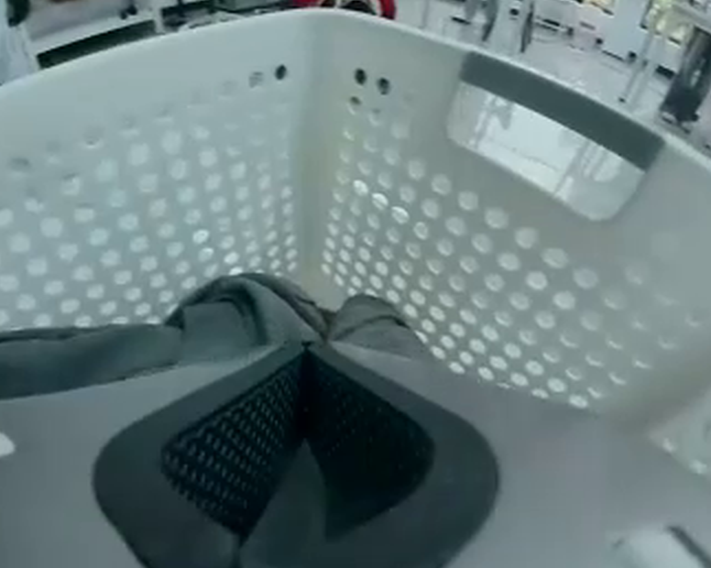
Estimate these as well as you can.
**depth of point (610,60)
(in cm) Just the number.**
248.7

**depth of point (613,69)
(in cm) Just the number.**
229.7

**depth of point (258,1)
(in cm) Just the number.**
214.8

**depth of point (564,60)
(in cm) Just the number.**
221.0

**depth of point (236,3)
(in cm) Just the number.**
207.0

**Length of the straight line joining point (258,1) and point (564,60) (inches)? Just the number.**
111.3

